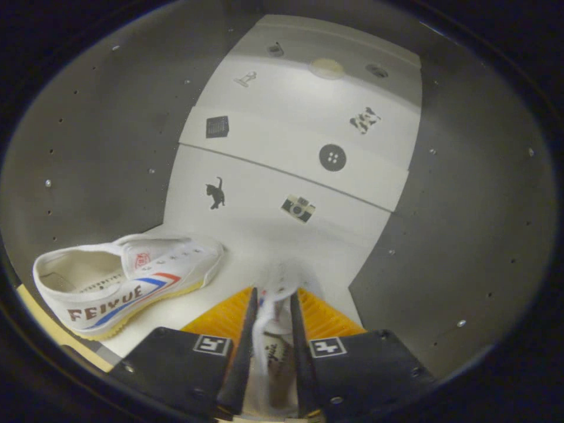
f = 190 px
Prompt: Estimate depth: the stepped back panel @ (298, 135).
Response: 24 centimetres

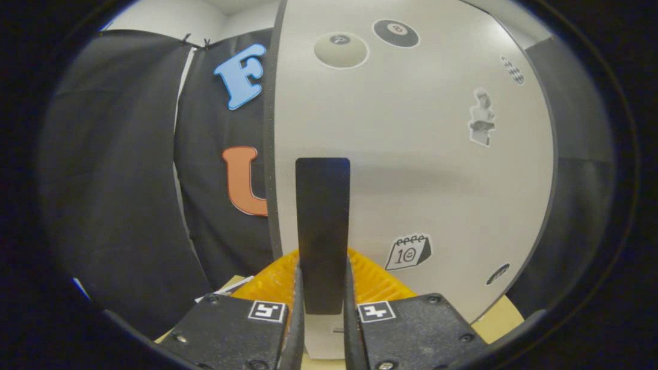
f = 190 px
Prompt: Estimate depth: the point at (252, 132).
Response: 76 centimetres

